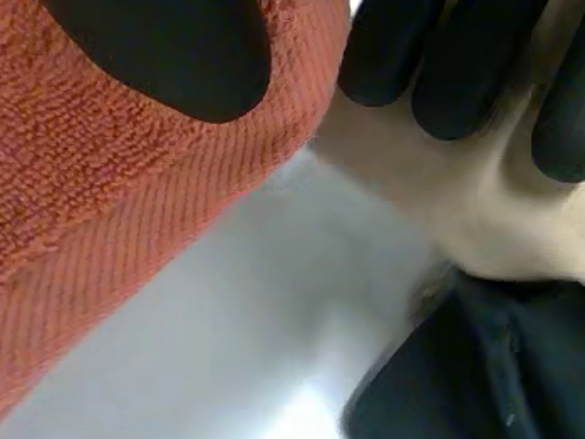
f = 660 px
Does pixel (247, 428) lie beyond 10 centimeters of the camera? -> yes
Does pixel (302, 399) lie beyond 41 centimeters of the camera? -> no
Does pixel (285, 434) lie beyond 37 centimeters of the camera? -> no
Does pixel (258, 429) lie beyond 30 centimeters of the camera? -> no
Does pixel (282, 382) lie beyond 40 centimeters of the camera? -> no
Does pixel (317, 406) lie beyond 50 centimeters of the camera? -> no
